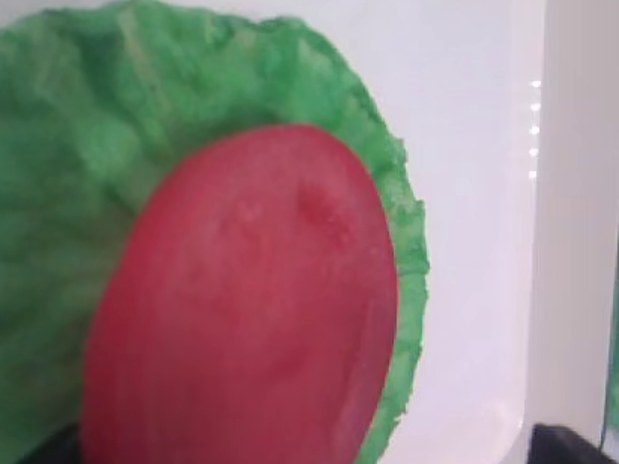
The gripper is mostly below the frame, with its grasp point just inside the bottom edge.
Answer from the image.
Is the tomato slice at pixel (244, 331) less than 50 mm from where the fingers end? Yes.
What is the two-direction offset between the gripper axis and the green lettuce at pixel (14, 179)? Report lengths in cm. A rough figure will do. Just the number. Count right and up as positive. (-5, 4)
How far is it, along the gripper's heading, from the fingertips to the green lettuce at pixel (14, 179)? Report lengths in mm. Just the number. 19
